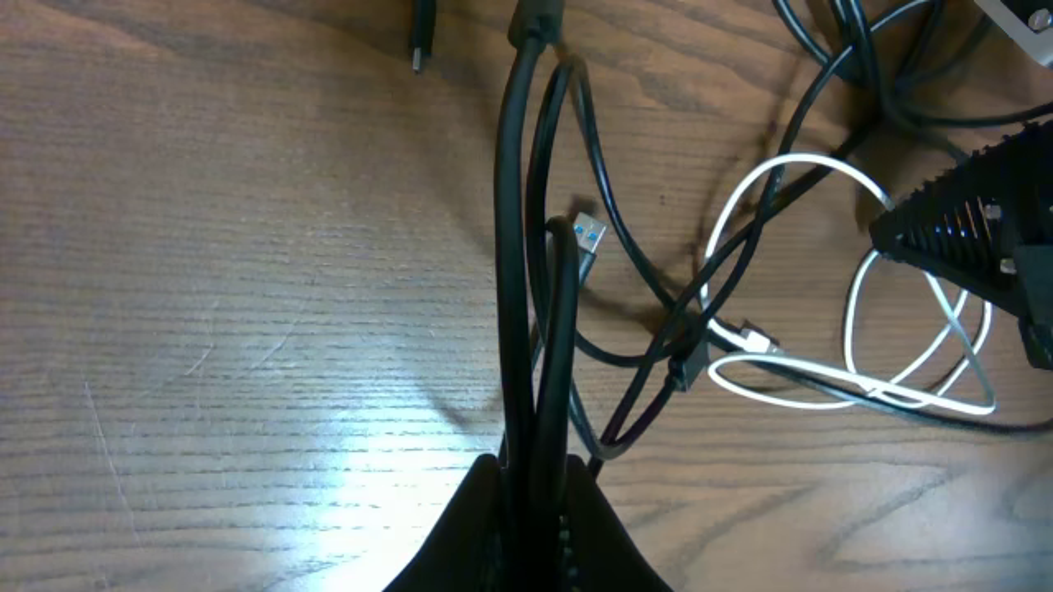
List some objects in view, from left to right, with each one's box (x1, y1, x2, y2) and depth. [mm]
black cable: [558, 54, 675, 309]; 202 mm
black cable: [841, 0, 969, 164]; 234 mm
black finned heatsink: [870, 122, 1053, 370]; 198 mm
black cable: [895, 15, 992, 94]; 248 mm
black cable: [897, 0, 946, 77]; 244 mm

